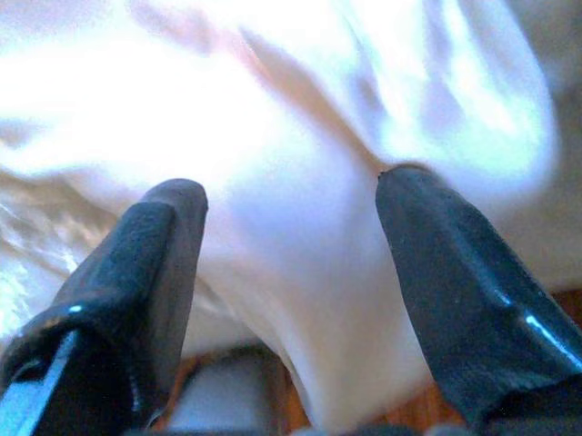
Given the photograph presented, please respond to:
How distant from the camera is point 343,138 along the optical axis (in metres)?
0.107

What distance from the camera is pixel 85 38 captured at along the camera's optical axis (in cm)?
12.7

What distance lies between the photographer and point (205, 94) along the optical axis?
120 mm

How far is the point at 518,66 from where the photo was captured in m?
0.100

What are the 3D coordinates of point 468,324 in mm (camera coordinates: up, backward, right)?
(-18, -60, 30)

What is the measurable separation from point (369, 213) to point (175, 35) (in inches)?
3.34

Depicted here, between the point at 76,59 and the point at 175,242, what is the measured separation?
10.1 cm

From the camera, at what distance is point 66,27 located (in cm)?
12.7

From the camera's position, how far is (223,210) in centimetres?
12.0

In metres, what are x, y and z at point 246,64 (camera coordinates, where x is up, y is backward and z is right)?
(0.046, -0.110, -0.013)

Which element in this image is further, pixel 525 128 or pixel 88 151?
pixel 88 151

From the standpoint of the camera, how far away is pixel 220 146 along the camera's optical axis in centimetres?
11.8

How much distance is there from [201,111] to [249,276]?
6.1cm

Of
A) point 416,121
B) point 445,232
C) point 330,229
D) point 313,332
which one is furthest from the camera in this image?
point 313,332

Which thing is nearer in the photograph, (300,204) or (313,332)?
(300,204)

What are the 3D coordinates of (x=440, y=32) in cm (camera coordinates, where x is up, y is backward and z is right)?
(4.8, -9.6, 4.0)

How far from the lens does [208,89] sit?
0.391 ft

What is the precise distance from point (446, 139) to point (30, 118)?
14.4 cm

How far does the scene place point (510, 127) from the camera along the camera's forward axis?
0.097 m

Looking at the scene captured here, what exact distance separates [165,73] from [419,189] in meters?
0.093

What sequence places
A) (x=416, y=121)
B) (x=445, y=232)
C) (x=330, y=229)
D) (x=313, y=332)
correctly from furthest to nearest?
(x=313, y=332) → (x=330, y=229) → (x=416, y=121) → (x=445, y=232)

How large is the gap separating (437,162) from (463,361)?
52 millimetres
